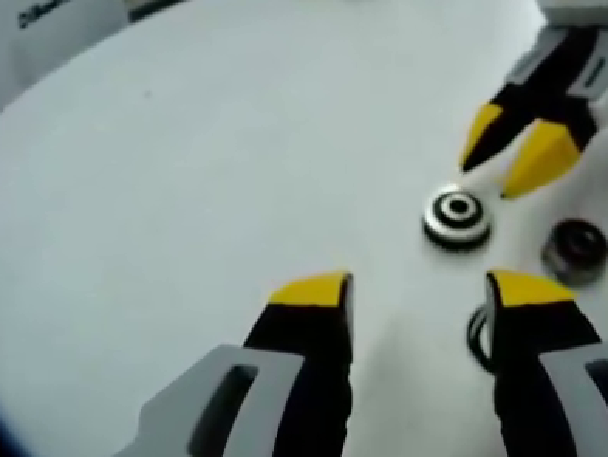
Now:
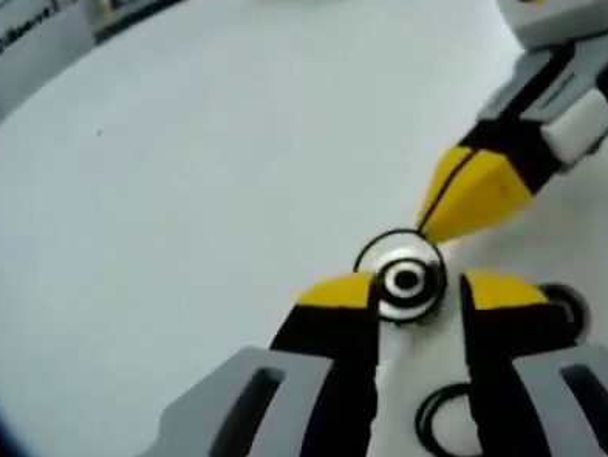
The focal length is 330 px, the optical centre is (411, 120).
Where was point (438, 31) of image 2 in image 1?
[472, 27]
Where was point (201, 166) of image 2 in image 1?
[259, 124]
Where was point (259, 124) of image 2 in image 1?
[313, 92]
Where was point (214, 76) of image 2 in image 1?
[263, 52]
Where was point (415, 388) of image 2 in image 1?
[462, 305]
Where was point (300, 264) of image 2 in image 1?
[359, 201]
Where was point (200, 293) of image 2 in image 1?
[260, 227]
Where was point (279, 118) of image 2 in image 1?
[332, 88]
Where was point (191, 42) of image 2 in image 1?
[234, 23]
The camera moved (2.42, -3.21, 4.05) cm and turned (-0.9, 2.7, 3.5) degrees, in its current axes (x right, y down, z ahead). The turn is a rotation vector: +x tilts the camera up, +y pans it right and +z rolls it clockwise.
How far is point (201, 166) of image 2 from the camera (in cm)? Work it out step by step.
Match in image 1: (259, 124)
Lens distortion: too large to triangulate
Depth by eye ≈ 24.2 cm
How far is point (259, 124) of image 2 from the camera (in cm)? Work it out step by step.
Match in image 1: (313, 92)
Lens distortion: too large to triangulate
Depth by eye ≈ 29.1 cm
